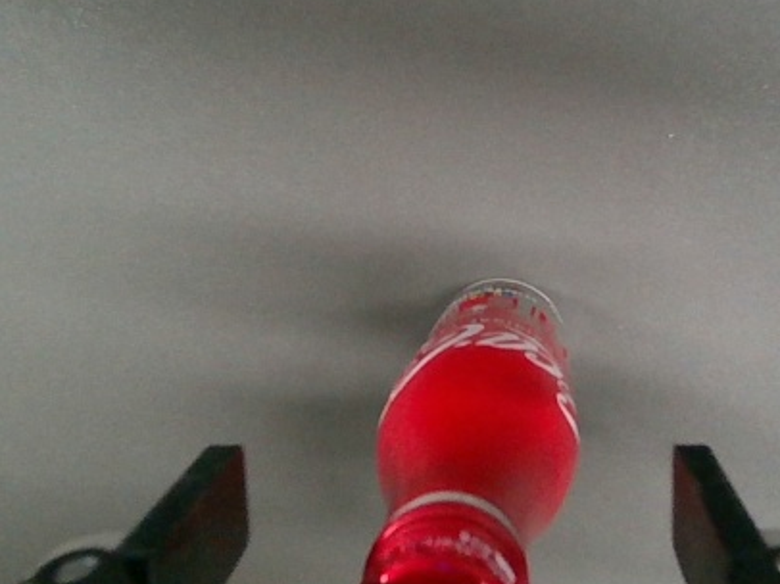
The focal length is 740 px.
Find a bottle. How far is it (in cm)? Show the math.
Position in the image: (477, 431)
Endpoints: (379, 465), (567, 491)
Apparent span = √((567 − 379)² + (491 − 465)²) = 190 px
Real span ≈ 4.3 cm
Depth = focal length × real span ÷ apparent span = 740 × 4.3 ÷ 190 = 16.7 cm
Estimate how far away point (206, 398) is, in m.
0.298
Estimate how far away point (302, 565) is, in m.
0.300
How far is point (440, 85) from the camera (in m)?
0.286
